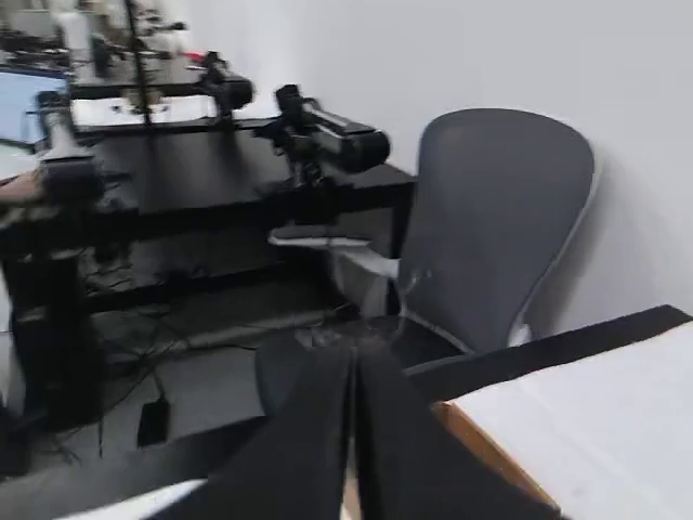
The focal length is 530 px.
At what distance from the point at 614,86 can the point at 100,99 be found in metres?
1.881

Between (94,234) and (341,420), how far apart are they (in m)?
1.241

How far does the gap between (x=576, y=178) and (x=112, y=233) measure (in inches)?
38.18

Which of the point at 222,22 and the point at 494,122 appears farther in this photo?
the point at 222,22

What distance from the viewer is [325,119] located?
123.3 cm

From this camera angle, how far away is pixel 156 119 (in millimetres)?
2051

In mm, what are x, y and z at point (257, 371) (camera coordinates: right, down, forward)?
(-208, 309, 1233)

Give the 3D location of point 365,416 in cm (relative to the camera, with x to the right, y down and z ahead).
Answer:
(0.3, 3.2, 9.6)

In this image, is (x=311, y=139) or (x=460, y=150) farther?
(x=311, y=139)

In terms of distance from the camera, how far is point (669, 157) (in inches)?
32.92

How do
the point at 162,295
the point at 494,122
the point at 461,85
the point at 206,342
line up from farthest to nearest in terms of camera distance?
the point at 162,295
the point at 206,342
the point at 461,85
the point at 494,122

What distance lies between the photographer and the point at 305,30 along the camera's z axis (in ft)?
6.488

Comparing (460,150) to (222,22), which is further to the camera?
(222,22)

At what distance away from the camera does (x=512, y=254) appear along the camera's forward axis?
3.326ft

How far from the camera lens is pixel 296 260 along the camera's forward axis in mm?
2525

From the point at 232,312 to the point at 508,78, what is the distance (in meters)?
1.449

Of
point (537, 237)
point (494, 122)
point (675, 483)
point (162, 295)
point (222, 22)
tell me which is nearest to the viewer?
point (675, 483)

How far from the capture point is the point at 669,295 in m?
0.884

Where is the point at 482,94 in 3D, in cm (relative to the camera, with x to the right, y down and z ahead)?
(30.0, -31.6, 119.4)

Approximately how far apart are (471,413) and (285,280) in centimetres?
183.1

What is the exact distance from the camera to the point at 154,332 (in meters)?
2.026

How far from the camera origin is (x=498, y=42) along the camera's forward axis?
1118 millimetres

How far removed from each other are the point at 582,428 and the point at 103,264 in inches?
92.00
